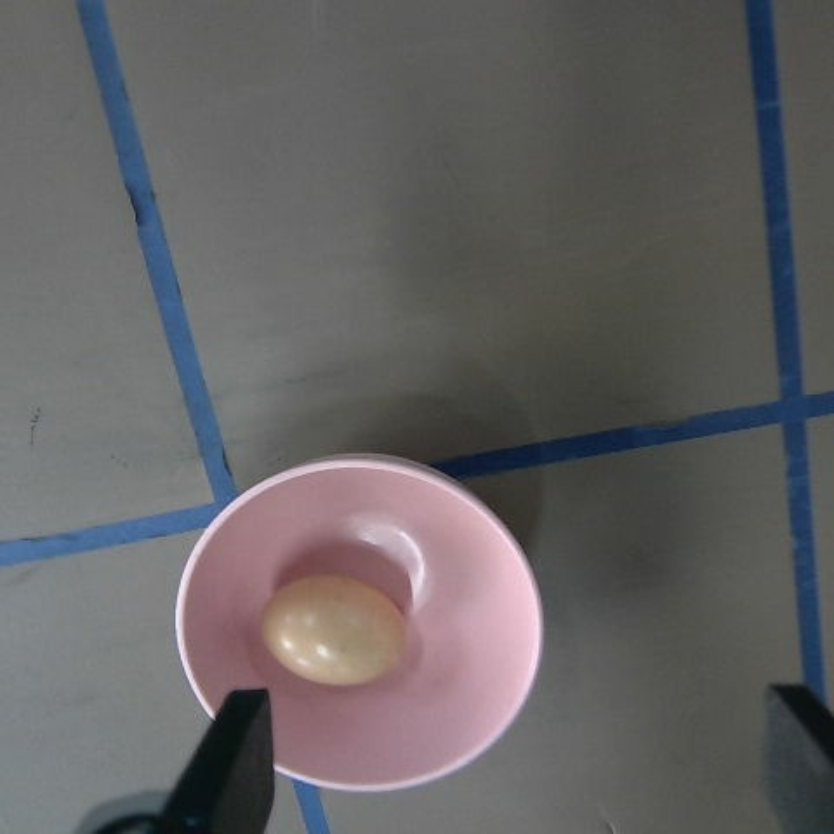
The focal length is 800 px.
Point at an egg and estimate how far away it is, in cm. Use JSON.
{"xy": [334, 629], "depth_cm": 32.8}
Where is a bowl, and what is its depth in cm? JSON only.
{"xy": [384, 522], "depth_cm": 33.1}
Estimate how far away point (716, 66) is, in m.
0.299
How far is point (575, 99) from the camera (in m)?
0.302
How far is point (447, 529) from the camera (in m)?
0.328
